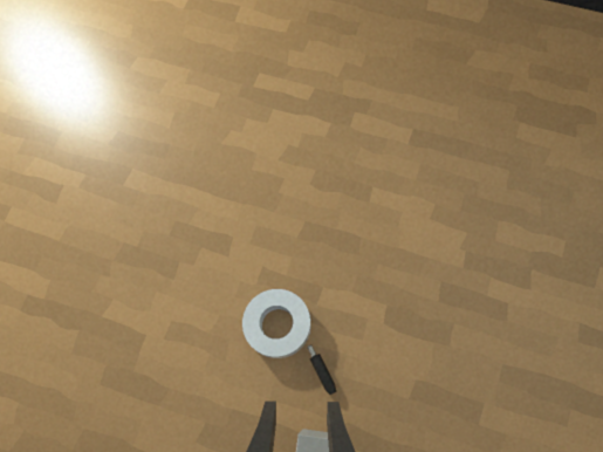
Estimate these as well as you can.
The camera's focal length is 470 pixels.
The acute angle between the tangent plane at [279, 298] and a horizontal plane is 0°.
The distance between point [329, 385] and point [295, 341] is 2.0 inches.
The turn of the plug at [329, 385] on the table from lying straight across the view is 64°.
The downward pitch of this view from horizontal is 68°.
